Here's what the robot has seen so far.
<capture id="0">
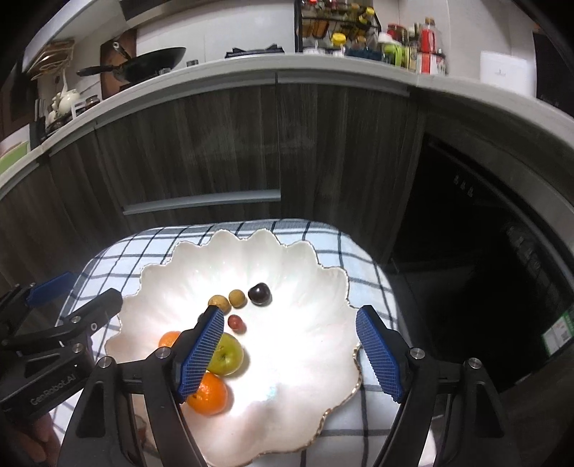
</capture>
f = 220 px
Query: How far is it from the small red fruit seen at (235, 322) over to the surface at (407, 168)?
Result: 63.4 cm
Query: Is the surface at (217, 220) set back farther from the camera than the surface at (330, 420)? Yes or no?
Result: yes
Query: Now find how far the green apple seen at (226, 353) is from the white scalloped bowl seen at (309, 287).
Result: 12.7 cm
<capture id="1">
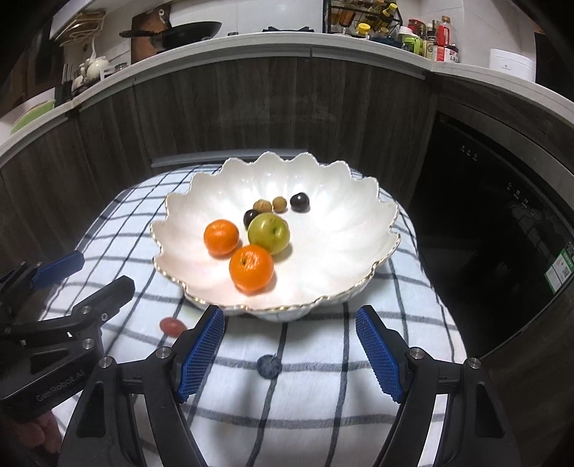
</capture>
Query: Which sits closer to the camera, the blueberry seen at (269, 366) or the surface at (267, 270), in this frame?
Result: the blueberry seen at (269, 366)
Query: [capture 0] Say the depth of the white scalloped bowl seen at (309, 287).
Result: 26.9 cm
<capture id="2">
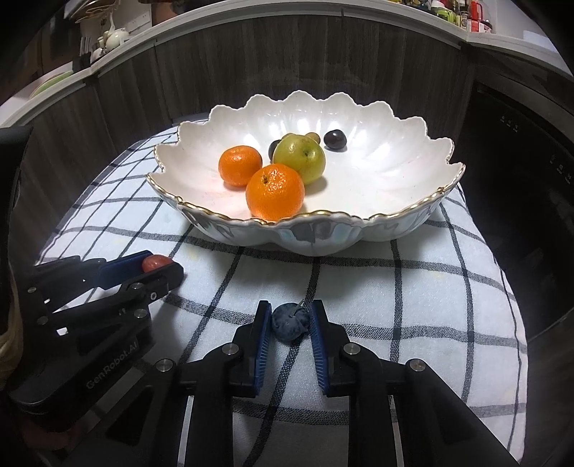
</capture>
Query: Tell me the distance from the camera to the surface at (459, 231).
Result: 16.4 cm
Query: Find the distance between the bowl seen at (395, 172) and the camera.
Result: 21.1 cm
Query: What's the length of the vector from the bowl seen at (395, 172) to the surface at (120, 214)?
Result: 32.1 cm
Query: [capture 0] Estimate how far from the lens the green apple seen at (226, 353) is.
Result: 19.4 cm
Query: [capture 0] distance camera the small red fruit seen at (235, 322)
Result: 24.8 cm
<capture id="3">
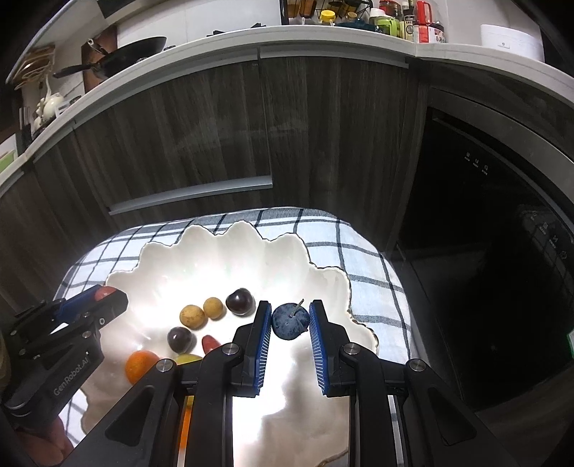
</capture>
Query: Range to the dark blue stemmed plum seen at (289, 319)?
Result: 10.9 cm
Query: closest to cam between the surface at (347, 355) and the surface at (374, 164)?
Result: the surface at (347, 355)
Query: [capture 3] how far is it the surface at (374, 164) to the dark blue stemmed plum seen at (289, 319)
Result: 56.4 cm
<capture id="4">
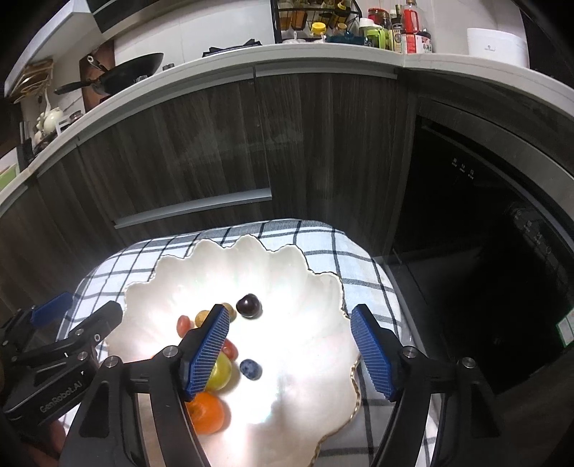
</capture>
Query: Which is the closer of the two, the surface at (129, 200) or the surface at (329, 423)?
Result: the surface at (329, 423)
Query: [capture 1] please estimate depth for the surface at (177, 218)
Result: 25.7 cm
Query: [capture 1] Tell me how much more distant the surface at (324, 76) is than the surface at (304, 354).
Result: 30.3 cm
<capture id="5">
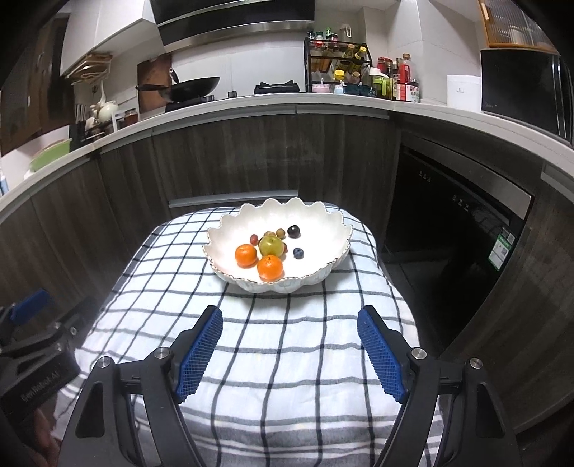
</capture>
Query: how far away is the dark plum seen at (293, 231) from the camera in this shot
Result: 49.3 cm
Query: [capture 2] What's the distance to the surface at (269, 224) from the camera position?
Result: 9.9 cm
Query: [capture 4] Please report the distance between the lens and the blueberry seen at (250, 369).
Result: 19.6 cm
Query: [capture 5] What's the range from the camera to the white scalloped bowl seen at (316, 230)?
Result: 49.2 cm
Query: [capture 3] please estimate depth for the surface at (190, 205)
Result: 60.0 cm
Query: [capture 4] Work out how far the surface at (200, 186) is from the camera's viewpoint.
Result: 57.2 cm
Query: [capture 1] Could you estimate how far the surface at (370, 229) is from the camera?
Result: 25.5 cm
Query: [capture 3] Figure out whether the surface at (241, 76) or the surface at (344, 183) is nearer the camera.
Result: the surface at (241, 76)
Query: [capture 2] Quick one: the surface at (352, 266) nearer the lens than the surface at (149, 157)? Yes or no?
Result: yes
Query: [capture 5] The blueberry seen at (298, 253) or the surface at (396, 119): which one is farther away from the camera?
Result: the surface at (396, 119)
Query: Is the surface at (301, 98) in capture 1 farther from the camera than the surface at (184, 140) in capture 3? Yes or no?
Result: yes
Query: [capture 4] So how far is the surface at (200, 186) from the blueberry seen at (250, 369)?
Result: 52.4 cm
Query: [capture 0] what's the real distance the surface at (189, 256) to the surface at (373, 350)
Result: 27.4 cm
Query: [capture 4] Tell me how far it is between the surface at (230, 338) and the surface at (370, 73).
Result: 61.9 cm
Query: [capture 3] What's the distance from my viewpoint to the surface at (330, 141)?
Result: 50.2 cm
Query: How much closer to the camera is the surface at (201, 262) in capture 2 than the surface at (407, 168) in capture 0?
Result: 42.3 cm
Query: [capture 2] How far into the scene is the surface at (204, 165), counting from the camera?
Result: 21.8 cm
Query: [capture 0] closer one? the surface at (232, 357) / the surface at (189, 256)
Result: the surface at (232, 357)
